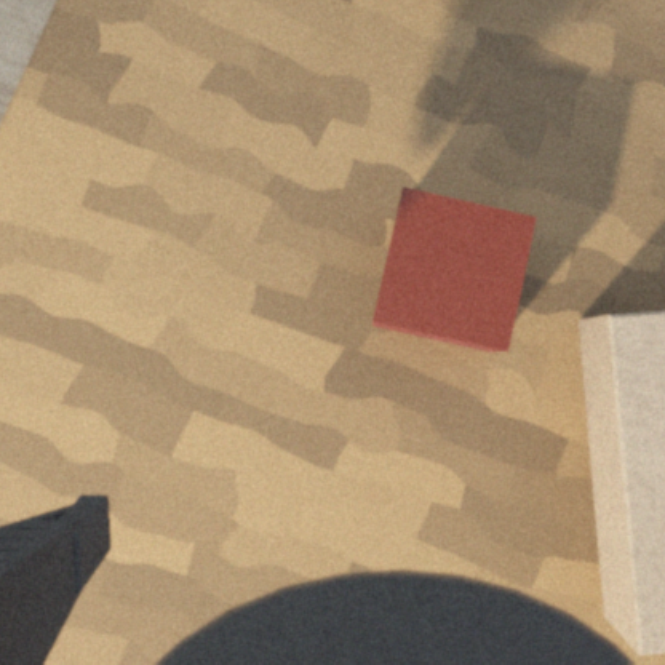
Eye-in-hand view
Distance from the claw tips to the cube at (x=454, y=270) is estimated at 0.068 m.
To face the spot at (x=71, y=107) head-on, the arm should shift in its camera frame up.
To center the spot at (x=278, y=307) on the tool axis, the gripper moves 0.034 m to the left and 0.023 m up.
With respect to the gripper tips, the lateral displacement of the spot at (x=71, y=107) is 0.092 m to the left.
